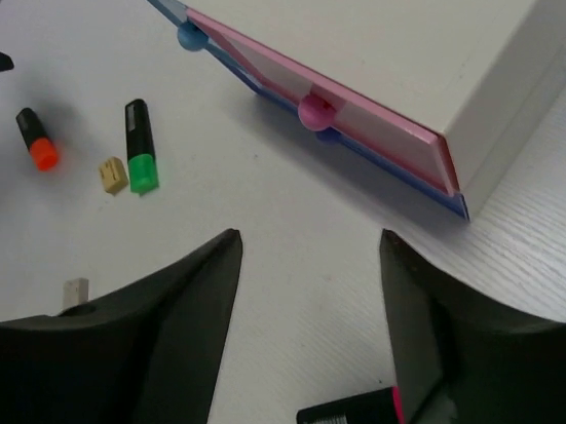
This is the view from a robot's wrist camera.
Input: do i go right to grab the pulled-out pink drawer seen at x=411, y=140? (yes/no)
Output: yes
Input: how far till the fingertips are even with the pulled-out pink drawer
Report lengths in cm.
Output: 2.9 cm more.
